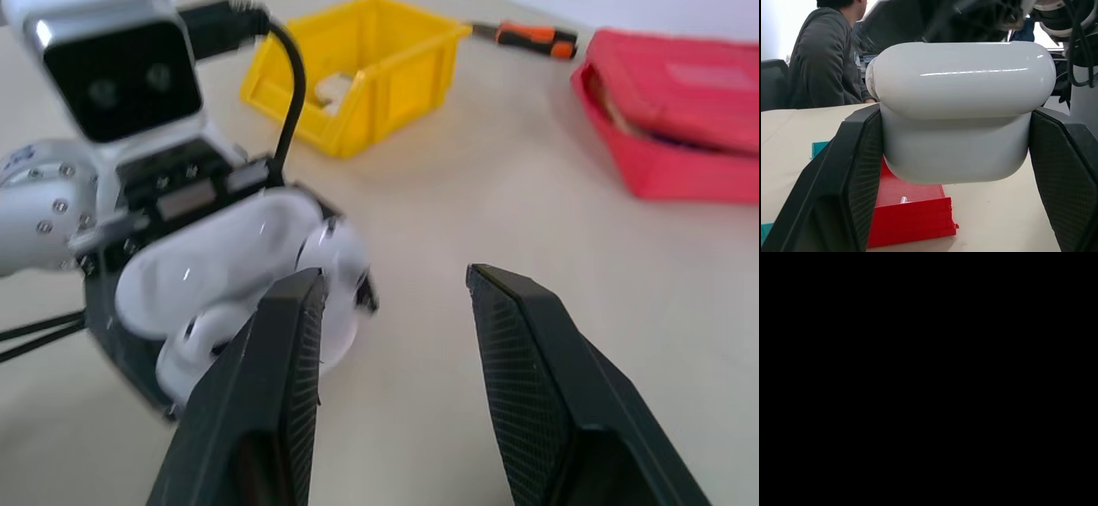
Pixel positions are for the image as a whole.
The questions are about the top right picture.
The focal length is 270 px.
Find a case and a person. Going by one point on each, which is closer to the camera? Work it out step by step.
Case: at (958, 108), depth ≈ 7.9 cm
Person: at (830, 47), depth ≈ 85.4 cm
Depths: 7.9 < 85.4
Answer: case
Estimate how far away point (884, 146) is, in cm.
9.1
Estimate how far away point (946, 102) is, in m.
0.08
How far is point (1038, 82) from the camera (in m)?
0.08
